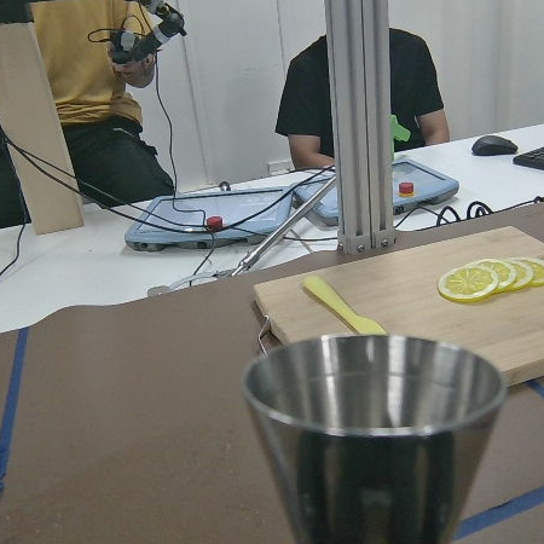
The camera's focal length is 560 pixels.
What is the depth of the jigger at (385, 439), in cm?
16.9
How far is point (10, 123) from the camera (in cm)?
105.5
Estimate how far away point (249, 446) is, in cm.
41.2
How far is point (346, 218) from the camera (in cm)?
66.2
